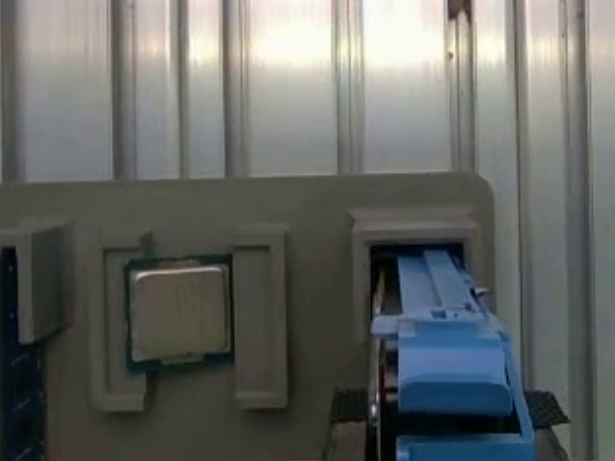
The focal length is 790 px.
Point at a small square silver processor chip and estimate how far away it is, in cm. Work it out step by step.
Location: (178, 298)
Edge pixels: (129, 312), (227, 312)
Size in the image = 227 − 129 = 98 px
Real size ≈ 3.2 cm
Distance = focal length × real size / size in the image = 790 × 3.2 / 98 = 25.8 cm
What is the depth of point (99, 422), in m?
0.27
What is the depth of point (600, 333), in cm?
27.5
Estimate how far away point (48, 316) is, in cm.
25.4
